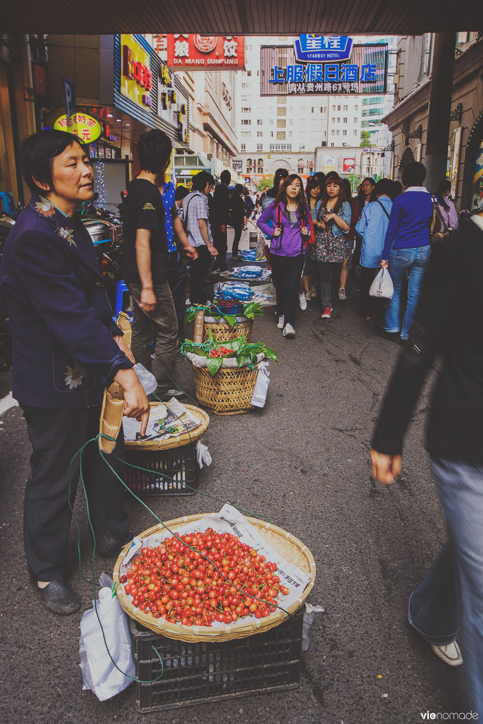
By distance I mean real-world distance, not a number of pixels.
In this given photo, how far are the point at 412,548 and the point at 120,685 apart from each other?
179 cm

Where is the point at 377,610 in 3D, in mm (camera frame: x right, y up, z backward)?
(657, -1197, -2590)

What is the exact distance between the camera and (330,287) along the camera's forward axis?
8695 millimetres

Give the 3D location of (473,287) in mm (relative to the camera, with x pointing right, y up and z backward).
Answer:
(640, 206, -1487)

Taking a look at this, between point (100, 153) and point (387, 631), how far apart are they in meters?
18.6

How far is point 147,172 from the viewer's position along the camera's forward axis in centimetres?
443

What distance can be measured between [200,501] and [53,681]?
148cm

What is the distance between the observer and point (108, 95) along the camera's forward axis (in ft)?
44.9

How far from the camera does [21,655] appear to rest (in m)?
2.29

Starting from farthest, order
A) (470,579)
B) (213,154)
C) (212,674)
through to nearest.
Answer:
(213,154)
(212,674)
(470,579)

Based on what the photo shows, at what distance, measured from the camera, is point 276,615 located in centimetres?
195

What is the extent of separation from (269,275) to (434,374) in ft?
20.4

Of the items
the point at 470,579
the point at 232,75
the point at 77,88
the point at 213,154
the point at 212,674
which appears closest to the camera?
the point at 470,579

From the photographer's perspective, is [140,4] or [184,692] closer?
[184,692]

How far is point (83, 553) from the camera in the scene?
295cm

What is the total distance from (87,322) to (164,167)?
273 cm

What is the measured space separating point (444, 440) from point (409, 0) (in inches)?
316

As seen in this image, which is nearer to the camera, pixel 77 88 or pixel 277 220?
pixel 277 220

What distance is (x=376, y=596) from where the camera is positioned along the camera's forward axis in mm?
2682

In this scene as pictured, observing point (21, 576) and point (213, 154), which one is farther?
point (213, 154)

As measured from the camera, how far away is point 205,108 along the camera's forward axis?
42781 millimetres

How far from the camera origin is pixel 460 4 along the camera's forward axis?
745 cm

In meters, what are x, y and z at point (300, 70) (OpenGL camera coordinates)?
(1.92, 9.44, -17.42)
